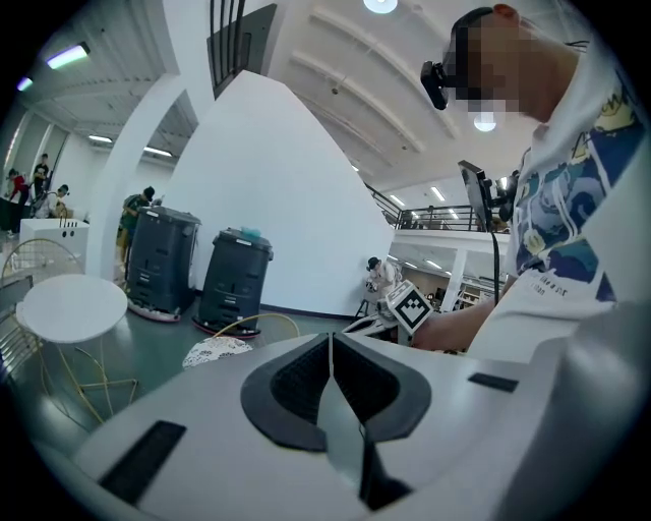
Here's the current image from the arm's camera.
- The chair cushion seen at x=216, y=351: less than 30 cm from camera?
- No.
